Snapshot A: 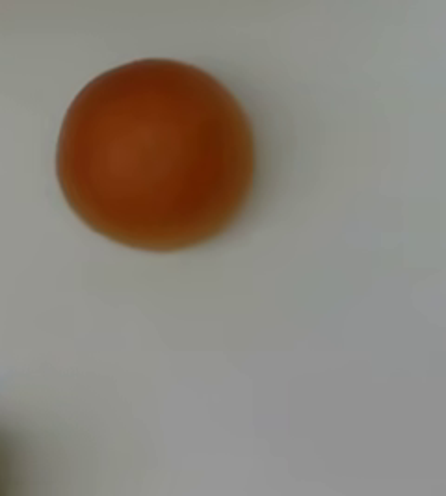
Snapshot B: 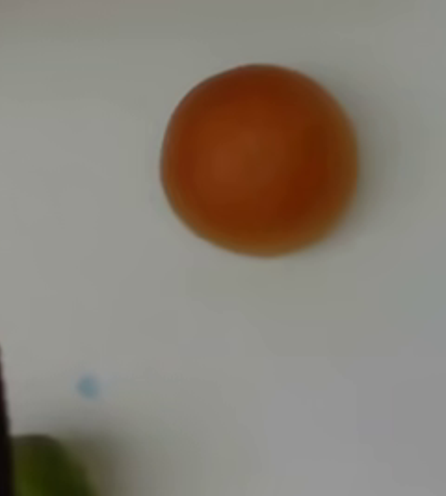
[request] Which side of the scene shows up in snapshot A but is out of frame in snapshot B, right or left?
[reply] right
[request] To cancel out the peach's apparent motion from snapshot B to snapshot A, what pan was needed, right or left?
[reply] left
